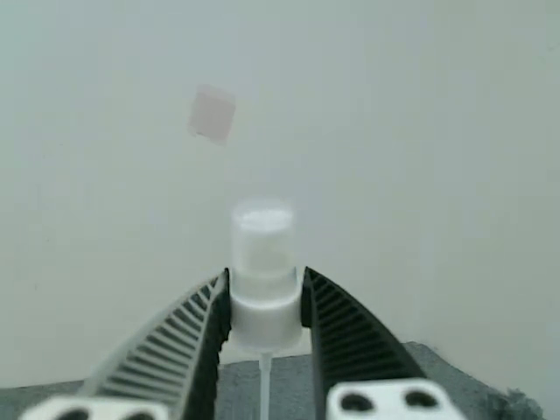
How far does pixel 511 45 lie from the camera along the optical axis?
670 millimetres

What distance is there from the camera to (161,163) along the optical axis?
1.680ft

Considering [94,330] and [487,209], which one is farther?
[487,209]

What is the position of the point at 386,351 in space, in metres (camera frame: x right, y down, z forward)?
(0.024, 0.031, 0.087)

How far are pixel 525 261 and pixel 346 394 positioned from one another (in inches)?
29.54

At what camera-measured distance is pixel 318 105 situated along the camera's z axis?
621mm

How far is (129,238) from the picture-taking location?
0.508 m

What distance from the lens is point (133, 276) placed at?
20.46 inches

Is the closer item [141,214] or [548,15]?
[141,214]

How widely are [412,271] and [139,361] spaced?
81.3 centimetres

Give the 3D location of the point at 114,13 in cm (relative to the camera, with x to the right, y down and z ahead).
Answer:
(-18.8, -22.7, 45.2)

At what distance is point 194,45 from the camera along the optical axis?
0.505 meters

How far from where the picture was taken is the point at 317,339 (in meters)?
0.095

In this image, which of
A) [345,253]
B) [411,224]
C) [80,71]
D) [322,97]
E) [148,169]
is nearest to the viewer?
[80,71]

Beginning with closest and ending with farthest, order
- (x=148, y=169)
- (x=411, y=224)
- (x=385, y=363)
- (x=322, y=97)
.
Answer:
(x=385, y=363) → (x=148, y=169) → (x=322, y=97) → (x=411, y=224)

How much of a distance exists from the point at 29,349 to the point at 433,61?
77.0 centimetres

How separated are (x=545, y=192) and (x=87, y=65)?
0.720 m

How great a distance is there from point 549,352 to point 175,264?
621 mm

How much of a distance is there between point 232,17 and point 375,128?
30.7cm

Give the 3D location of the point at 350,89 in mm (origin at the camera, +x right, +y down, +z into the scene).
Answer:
(116, -200, 646)

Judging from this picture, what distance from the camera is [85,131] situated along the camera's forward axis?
1.511 feet

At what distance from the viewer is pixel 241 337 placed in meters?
0.125

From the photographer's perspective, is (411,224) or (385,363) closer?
(385,363)
